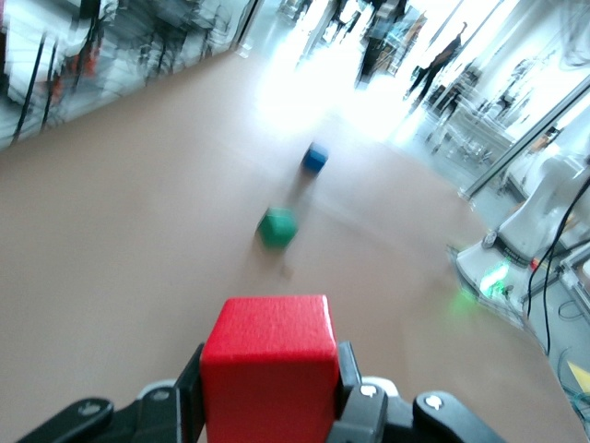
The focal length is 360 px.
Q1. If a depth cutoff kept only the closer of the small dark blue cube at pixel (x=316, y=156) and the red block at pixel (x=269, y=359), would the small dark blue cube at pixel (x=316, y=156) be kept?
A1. no

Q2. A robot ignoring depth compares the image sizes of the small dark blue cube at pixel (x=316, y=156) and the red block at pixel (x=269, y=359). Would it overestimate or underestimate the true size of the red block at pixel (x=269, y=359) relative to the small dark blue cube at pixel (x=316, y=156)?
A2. overestimate

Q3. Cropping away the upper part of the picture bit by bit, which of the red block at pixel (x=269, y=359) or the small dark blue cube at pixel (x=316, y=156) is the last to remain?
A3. the red block

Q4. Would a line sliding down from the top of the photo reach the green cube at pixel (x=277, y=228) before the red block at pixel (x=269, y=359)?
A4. yes

